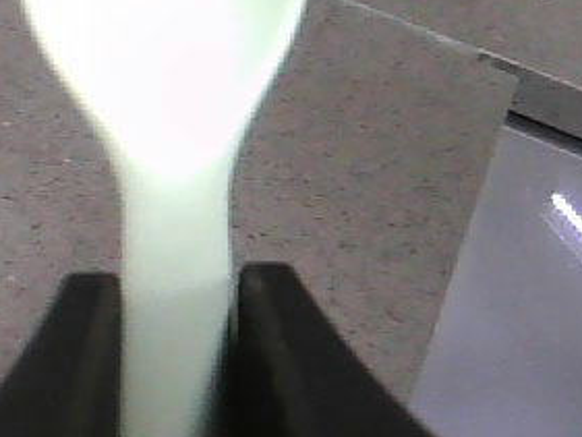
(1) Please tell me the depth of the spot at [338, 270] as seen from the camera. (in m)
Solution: Looks like 0.577 m.
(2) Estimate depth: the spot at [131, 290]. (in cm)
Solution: Somewhere near 11.7 cm.
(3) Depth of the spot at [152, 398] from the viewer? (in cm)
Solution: 11.8 cm or so.
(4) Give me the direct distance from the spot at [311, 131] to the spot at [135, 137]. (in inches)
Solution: Close to 20.6 in.
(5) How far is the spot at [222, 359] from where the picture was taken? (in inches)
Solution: Estimated at 4.9 in.
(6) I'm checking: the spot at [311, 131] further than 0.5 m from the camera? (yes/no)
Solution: Yes.
